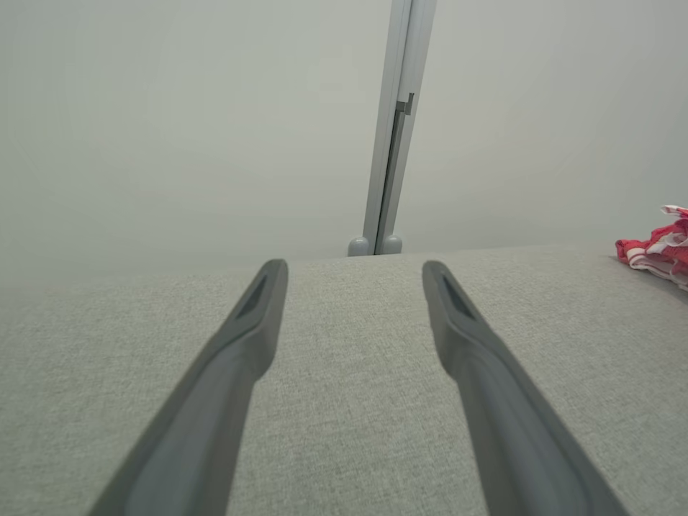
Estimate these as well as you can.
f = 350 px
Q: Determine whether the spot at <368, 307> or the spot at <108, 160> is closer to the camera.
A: the spot at <368, 307>
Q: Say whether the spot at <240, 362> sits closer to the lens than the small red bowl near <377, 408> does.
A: This image doesn't seem to have a small red bowl in it.
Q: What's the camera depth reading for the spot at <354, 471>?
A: 0.167 m
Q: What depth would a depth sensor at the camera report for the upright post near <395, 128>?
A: 0.584 m
